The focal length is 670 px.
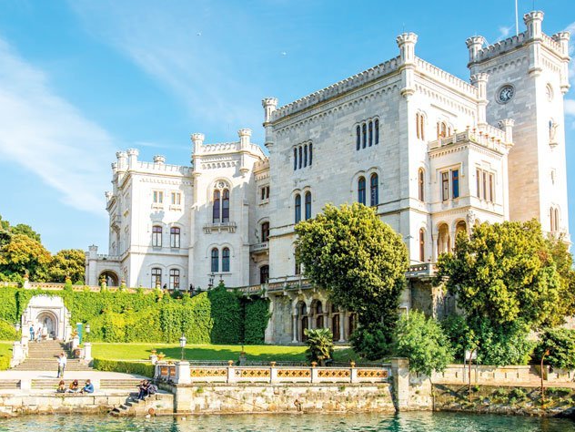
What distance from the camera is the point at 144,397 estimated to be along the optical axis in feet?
91.4

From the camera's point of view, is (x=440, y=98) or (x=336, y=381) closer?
(x=336, y=381)

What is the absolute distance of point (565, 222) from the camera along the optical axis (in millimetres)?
53208

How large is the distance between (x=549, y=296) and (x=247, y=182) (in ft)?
100

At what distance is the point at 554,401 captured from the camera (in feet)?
105

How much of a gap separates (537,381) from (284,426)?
15843 millimetres

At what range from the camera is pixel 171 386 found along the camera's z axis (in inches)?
1140

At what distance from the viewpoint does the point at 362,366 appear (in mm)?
33794

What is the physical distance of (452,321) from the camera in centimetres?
3588

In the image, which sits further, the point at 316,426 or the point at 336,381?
the point at 336,381

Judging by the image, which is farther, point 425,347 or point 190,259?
point 190,259

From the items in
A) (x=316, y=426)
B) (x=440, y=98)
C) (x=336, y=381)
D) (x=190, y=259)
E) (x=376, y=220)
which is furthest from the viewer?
(x=190, y=259)

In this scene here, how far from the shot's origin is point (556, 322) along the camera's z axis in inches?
1535

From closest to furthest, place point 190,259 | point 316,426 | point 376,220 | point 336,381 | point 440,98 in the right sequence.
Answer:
point 316,426
point 336,381
point 376,220
point 440,98
point 190,259

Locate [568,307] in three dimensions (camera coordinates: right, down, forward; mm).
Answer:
(15433, 5130, 38973)

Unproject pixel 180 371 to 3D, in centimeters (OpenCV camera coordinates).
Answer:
(-467, 679, 2866)

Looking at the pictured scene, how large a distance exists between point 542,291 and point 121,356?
24010mm

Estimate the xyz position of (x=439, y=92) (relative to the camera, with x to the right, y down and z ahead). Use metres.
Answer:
(10.47, -8.54, 48.72)

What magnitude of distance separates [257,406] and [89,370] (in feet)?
39.4

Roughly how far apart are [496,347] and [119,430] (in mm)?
20270

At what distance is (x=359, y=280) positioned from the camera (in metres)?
35.9

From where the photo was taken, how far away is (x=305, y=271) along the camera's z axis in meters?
38.4

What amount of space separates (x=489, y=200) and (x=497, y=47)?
15.6 meters
